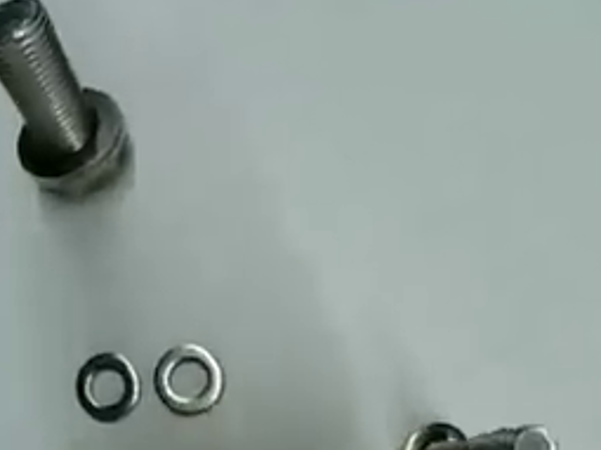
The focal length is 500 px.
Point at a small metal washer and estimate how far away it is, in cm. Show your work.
Location: (187, 404)
Opposite edges: (154, 379), (222, 379)
Size in pixels = 222 - 154 = 68 px
True size: about 1.9 cm
Depth = focal length * true size / size in pixels = 500 * 1.9 / 68 = 14.0 cm
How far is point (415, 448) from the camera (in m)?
0.12
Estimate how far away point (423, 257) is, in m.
0.15
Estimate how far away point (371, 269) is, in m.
0.14
